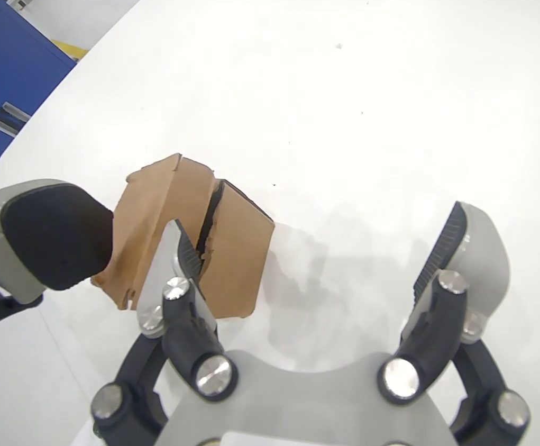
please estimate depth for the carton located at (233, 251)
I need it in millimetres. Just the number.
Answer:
161
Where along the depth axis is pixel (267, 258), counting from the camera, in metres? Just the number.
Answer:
0.223
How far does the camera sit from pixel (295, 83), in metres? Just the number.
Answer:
0.278
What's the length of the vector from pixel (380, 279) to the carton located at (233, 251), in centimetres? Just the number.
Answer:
10.9
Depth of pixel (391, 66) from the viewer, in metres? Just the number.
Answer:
0.238
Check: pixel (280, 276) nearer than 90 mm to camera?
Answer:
no
